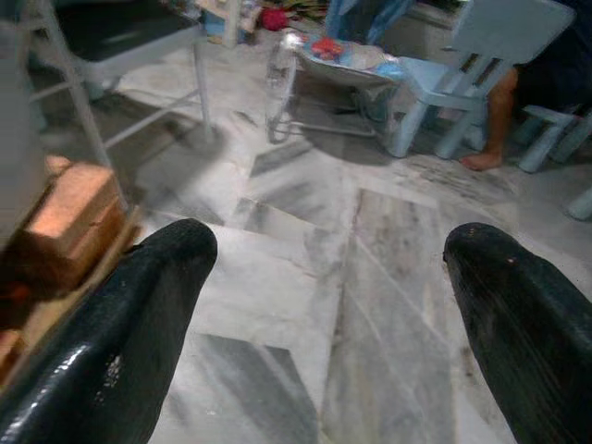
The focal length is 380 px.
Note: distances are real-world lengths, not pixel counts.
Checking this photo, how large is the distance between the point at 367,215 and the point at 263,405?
0.666 meters

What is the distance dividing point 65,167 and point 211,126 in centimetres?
59.9

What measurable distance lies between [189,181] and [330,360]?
643 millimetres

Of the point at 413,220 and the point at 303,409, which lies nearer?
the point at 303,409

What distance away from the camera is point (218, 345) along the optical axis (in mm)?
830

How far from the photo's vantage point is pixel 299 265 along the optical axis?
40.11 inches

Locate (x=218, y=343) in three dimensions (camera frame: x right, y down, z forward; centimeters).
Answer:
(-17.1, 27.8, 83.2)

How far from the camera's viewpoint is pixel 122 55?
0.801 m

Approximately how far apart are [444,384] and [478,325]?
948 millimetres

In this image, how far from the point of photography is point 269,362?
83.3 cm

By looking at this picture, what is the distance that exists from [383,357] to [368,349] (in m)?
0.040

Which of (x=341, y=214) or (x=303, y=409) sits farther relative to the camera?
(x=341, y=214)

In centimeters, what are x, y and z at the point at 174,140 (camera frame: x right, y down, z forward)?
(-39.7, -25.5, 122.7)

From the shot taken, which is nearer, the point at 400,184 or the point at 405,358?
the point at 405,358

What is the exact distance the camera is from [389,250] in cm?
114.0

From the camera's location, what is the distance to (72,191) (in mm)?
767

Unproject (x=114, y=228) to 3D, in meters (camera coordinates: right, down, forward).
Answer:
(-0.426, 0.023, 0.880)

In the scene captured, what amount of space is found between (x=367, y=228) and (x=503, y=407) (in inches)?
43.84

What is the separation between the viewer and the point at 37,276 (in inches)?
31.41

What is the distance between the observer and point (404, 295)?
1.043m

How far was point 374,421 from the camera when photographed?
804 mm
